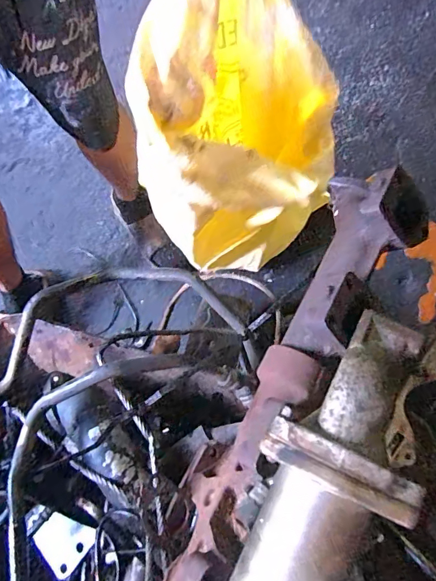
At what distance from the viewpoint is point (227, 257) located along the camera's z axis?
98.2 cm

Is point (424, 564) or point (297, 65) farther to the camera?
point (297, 65)

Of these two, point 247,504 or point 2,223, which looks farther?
point 2,223

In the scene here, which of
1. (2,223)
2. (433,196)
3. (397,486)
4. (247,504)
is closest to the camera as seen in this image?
(397,486)

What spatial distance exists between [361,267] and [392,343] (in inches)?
7.23

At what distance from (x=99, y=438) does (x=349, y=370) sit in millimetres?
329

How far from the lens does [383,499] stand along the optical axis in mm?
309

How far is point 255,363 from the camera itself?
591 millimetres

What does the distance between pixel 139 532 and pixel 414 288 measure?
0.880 m

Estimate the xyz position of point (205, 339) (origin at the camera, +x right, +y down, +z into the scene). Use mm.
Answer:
(-21, 84, 740)

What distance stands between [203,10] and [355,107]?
30.42 inches

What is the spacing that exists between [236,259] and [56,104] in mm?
495

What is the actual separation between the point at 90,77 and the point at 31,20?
0.092m

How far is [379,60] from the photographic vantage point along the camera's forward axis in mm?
1256

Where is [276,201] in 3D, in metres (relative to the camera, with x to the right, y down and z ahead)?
(0.087, -0.133, 0.659)

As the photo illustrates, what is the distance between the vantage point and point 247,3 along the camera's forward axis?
1.986 feet

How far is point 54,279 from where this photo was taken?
107.5 centimetres

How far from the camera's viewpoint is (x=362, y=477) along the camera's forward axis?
0.310m

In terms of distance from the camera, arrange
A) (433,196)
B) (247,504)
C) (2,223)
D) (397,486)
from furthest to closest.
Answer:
(433,196), (2,223), (247,504), (397,486)

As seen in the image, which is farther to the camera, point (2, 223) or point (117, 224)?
point (117, 224)

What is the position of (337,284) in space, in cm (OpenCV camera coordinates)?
(13.7, -0.6, 50.3)

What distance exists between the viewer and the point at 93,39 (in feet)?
1.840

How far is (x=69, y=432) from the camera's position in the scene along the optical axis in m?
0.557
